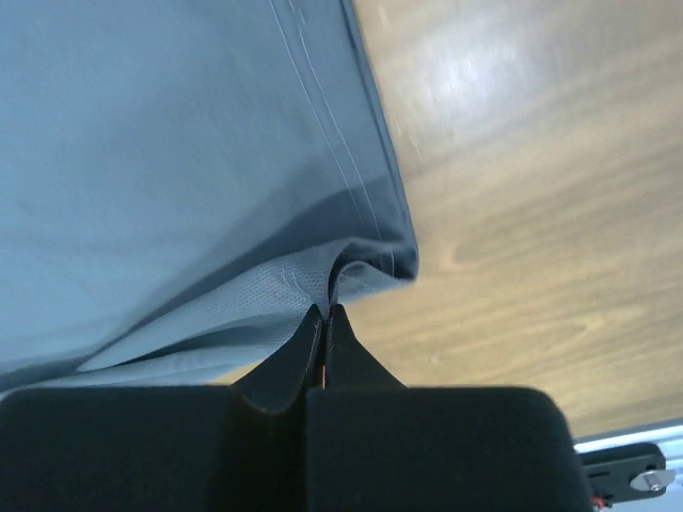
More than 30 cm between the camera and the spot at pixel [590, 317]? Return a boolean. false
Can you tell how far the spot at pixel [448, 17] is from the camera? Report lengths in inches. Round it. around 5 in
